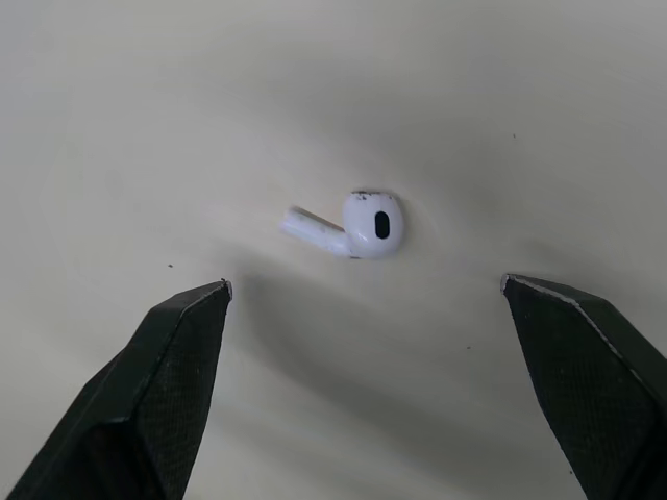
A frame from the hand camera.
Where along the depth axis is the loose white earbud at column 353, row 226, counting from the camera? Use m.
0.100 m
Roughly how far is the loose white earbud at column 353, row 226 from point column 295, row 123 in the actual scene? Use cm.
3.0 cm
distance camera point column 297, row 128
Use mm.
103 mm
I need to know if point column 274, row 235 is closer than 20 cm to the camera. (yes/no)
yes
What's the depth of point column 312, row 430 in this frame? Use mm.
113 mm
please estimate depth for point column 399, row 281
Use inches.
4.2 in
